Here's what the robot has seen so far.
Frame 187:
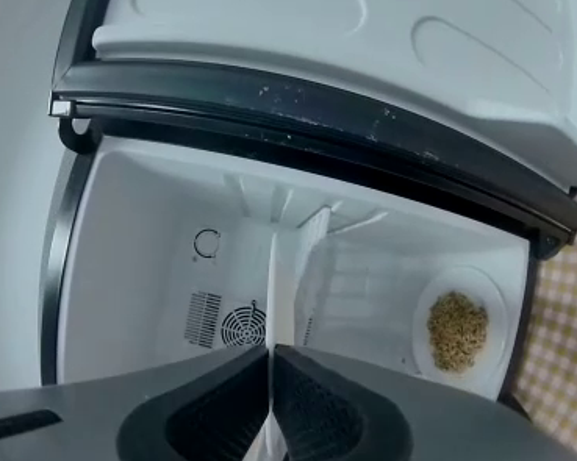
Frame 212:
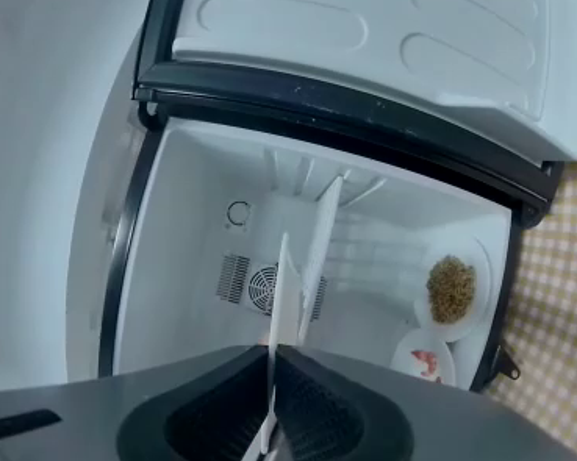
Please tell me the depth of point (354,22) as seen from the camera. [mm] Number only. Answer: 156
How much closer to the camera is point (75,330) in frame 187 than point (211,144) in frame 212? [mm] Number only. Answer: 105
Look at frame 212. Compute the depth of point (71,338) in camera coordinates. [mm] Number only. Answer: 982
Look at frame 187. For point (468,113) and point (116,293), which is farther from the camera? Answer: point (116,293)
